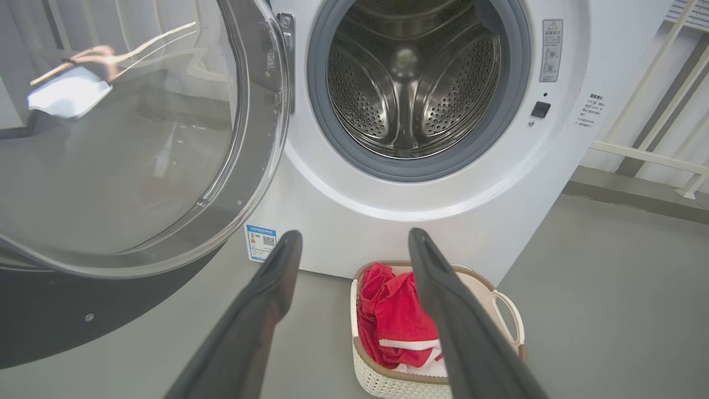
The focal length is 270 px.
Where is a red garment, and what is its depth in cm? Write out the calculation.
Pixel: (392, 317)
Opposite edges: (370, 268), (411, 365)
Size in the image = √((411 − 370)² + (365 − 268)²) = 105 px
Real size ≈ 19.2 cm
Depth = focal length × real size / size in the image = 270 × 19.2 / 105 = 49.4 cm
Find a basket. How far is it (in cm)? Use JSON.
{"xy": [388, 384], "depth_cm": 42.3}
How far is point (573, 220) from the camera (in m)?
1.182
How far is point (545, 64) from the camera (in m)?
0.403
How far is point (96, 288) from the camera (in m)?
0.248
